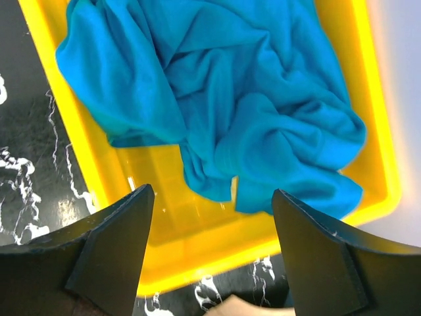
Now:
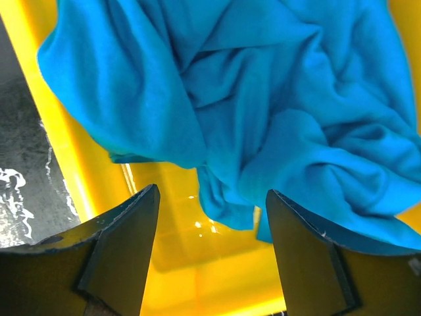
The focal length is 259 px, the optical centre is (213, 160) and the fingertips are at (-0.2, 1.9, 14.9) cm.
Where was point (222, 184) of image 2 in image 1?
[201, 160]
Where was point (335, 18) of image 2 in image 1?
[277, 24]
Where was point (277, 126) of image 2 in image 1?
[241, 107]
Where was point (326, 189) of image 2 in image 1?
[280, 148]
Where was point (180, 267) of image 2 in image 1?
[171, 241]
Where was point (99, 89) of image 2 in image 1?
[101, 78]
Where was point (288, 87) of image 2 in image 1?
[248, 79]
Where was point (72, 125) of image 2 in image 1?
[80, 108]
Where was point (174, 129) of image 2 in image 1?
[159, 108]
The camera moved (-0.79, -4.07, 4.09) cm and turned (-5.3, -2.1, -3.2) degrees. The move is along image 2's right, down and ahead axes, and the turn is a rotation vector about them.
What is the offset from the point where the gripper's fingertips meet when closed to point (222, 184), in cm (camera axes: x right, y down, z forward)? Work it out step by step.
In image 1: (201, 160)
Lens distortion: small
Without the rotation = (201, 160) rotated by (5.3, 2.1, 3.2) degrees = (211, 136)
Disparity in y = 136 − 184 = -48 px
Pixels from centre = 136 − 160 = -24 px
Depth = (focal length × move down − pixels from centre × move ahead) / disparity = (259 × (-4.07) − (-24) × 4.09) / (-48) = (-1054.13 − (-98.16)) / (-48) = -955.97 / (-48) = 19.9 cm
Right of the camera = (x − centre x) × depth / focal length = (222 − 213) × 19.9 / 259 = 0.7 cm
Down from the camera = (y − centre y) × depth / focal length = (184 − 160) × 19.9 / 259 = 1.8 cm
From the fingertips = (right, down, depth) − fingertips = (0.7, 1.8, 19.9) − (-0.2, 1.9, 14.9) = (0.9, -0.1, 5.0) cm
Would closing now pinch that exact spot? no
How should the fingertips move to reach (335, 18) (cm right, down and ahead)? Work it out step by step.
In image 1: (277, 24)
Lens distortion: small
Without the rotation = (277, 24) rotated by (5.3, 2.1, 3.2) degrees = (300, -5)
Disparity in x = 300 − 335 = -35 px
Pixels from centre = 300 − 213 = 87 px
Depth = (focal length × move right − pixels from centre × move ahead) / disparity = (259 × (-0.79) − 87 × 4.09) / (-35) = (-204.61 − 355.83) / (-35) = -560.44 / (-35) = 16.0 cm
Right of the camera ≈ 7.7 cm
Down from the camera ≈ -8.9 cm
From the fingertips = (right, down, depth) − fingertips = (7.7, -8.9, 16.0) − (-0.2, 1.9, 14.9) = (7.9, -10.8, 1.1) cm
Would closing now pinch that exact spot? no
